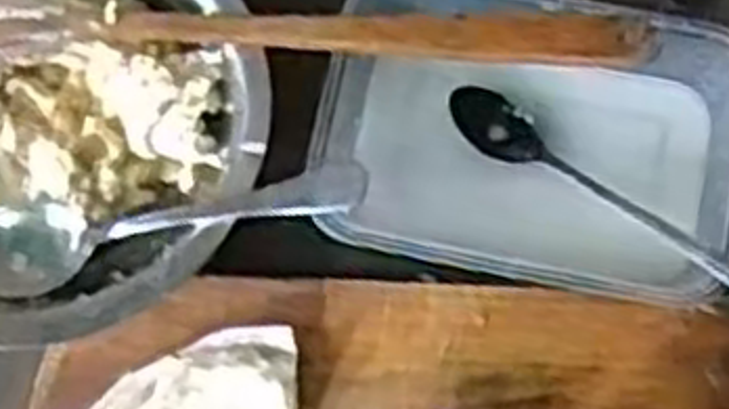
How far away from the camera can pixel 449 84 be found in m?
0.603

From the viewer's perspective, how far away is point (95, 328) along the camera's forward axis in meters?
0.544

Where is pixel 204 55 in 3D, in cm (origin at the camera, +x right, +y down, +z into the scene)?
(-6.5, -6.1, 57.5)

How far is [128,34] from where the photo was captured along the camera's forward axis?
56.5 centimetres

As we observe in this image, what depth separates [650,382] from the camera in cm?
55.0

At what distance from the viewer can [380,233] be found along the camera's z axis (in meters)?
0.558

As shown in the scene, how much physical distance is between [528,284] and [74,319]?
177mm

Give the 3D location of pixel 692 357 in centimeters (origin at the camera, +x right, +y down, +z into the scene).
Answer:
(12.8, 6.0, 55.0)

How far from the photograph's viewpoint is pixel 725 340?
549 mm

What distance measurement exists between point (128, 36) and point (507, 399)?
0.681 feet

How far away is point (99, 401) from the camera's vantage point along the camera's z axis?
1.810 ft

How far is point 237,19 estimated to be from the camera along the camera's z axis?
0.565 meters

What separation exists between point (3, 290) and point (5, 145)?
0.063 m

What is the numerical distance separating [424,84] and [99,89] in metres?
0.137

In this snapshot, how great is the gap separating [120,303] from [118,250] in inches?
1.56

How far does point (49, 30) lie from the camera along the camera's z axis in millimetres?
564

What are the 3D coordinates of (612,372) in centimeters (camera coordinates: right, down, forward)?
(9.7, 6.5, 55.2)
